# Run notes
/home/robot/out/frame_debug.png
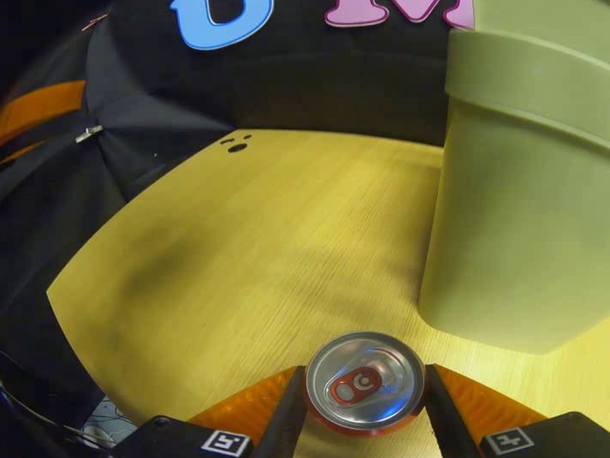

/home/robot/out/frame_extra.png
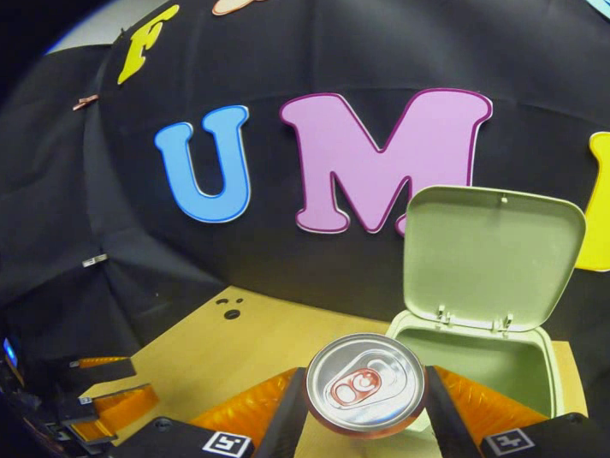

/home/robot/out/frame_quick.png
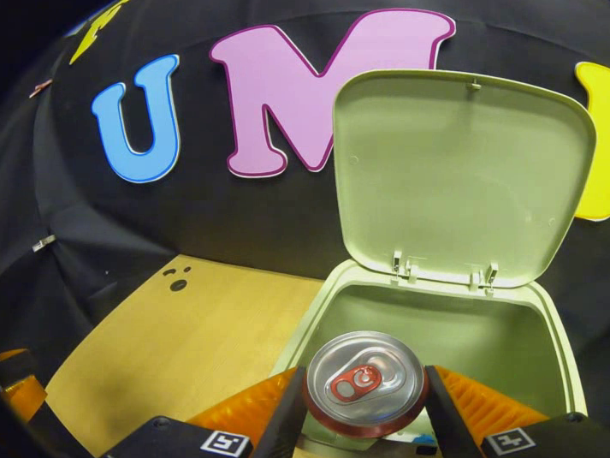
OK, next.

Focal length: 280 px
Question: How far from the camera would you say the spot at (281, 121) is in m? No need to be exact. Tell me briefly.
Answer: Estimated at 0.37 m.

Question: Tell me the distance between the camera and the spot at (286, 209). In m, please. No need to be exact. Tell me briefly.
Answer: 0.49 m, roughly.

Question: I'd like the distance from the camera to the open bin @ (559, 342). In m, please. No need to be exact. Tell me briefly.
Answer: Approximately 0.11 m.

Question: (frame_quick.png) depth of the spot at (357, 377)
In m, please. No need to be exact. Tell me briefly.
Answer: Around 0.11 m.

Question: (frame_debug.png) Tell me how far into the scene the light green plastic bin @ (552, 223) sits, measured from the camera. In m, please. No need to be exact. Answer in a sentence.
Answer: I'd estimate 0.10 m.

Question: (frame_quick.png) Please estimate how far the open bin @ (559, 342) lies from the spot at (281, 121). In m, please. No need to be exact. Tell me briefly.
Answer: ~0.43 m

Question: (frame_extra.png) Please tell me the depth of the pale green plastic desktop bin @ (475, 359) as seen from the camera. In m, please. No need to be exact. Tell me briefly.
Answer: Around 0.30 m.

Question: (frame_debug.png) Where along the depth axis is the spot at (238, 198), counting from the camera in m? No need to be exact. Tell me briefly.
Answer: About 0.51 m.

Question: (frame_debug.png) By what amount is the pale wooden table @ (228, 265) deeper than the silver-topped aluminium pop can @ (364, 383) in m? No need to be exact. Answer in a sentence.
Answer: That's about 0.27 m.

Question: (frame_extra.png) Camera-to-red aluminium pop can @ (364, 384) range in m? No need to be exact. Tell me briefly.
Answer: Depth: 0.11 m.

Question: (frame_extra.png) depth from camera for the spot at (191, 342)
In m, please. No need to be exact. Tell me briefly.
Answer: Estimated at 0.68 m.

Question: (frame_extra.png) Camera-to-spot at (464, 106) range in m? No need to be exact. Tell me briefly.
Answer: Approximately 0.31 m.

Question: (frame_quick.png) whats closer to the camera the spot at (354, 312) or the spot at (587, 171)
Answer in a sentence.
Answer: It's the spot at (587, 171).

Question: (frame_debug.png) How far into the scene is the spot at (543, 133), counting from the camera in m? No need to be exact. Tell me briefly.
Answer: Roughly 0.08 m.

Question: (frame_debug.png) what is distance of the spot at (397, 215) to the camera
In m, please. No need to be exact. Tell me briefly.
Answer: Roughly 0.39 m from the viewpoint.

